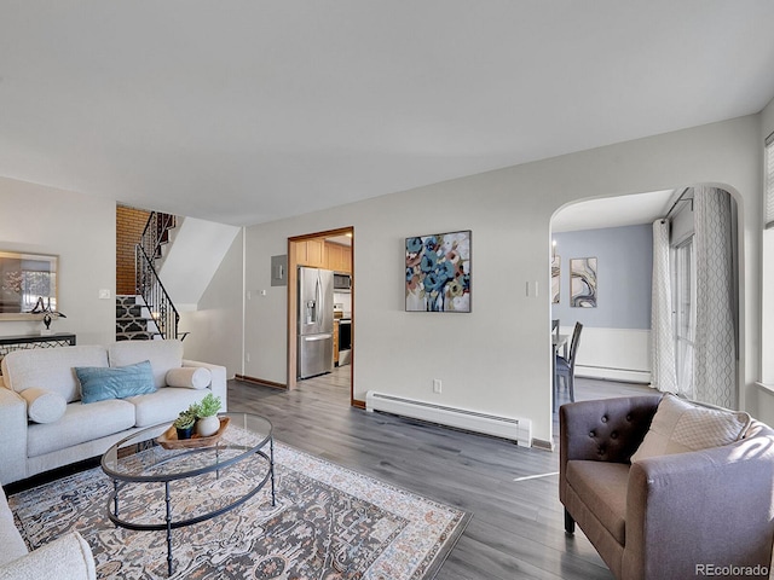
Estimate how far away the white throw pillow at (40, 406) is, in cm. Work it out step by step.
Opposite edges: (26, 405), (66, 405)
Actual span ≈ 27.3 cm
Span in the image = 66 - 26 = 40 px
Focal length ≈ 340 px
Distance from the camera = focal length · actual span / span in the image = 340 · 27.3 / 40 = 232.1 cm
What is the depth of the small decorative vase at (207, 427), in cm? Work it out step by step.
Opposite edges: (195, 425), (220, 425)
Actual span ≈ 14.8 cm
Span in the image = 220 - 195 = 25 px
Distance from the camera = focal length · actual span / span in the image = 340 · 14.8 / 25 = 201.3 cm
